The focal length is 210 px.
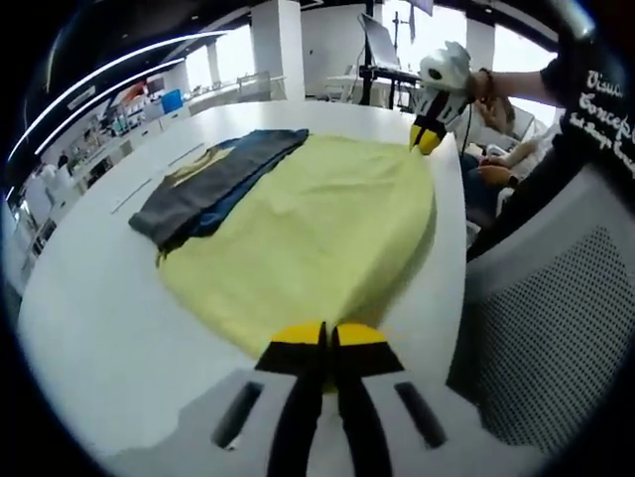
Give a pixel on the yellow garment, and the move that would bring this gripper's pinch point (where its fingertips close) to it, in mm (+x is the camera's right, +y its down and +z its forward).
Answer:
[308,235], offset (-15, -51, 82)

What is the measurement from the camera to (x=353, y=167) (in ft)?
0.97

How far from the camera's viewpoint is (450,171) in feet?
0.98

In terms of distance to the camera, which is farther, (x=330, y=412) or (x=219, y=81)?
(x=219, y=81)

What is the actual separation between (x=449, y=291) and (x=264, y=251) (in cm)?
17.4

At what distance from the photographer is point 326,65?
3.46 meters

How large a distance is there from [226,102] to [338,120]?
295.1cm

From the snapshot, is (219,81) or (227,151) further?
(219,81)

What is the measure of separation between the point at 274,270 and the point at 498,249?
0.695ft

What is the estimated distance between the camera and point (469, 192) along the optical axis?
0.71 metres

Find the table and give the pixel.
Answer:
(89, 318)

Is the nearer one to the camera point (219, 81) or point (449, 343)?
point (449, 343)

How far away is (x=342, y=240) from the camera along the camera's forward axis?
0.20 m

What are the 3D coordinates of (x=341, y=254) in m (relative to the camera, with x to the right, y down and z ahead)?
(0.014, 0.017, 0.186)

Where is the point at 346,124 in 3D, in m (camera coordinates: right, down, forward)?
(0.048, -0.259, 0.442)

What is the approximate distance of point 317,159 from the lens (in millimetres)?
317

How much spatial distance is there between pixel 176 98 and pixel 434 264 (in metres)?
2.78

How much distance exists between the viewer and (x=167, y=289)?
0.16 metres

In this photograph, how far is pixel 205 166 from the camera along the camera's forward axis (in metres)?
0.32
